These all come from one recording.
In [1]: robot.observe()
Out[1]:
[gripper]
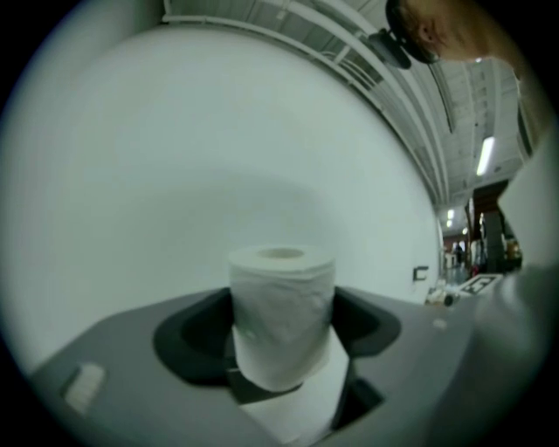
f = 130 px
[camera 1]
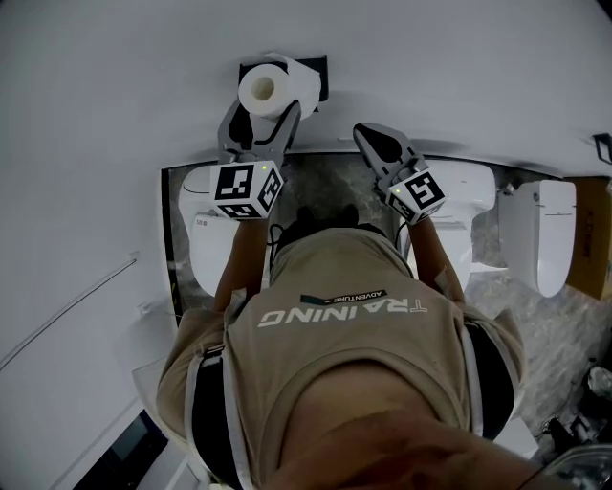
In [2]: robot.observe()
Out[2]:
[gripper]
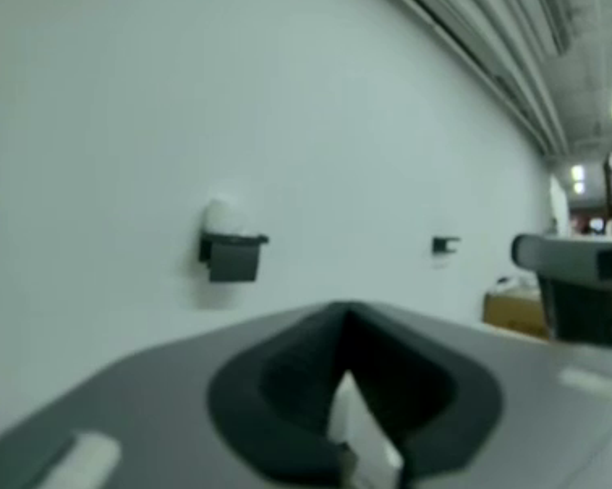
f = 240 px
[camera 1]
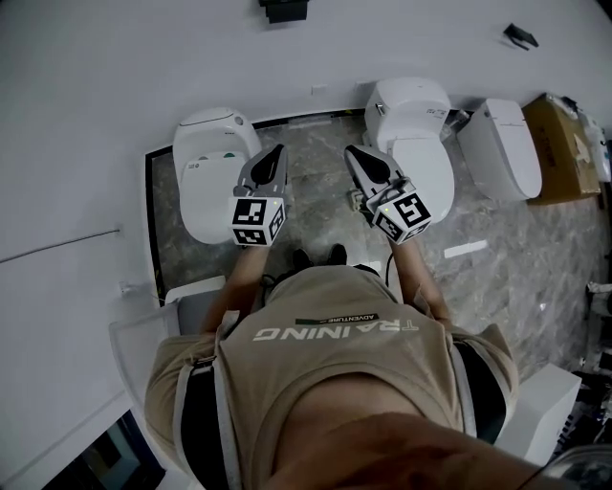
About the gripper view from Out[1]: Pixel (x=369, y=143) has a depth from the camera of 56.0 centimeters.
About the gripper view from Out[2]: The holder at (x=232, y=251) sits 63.6 centimeters from the camera.
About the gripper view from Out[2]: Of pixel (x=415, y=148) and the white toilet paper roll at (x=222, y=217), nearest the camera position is the white toilet paper roll at (x=222, y=217).
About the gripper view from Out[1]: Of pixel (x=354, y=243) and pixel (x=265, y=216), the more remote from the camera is pixel (x=354, y=243).
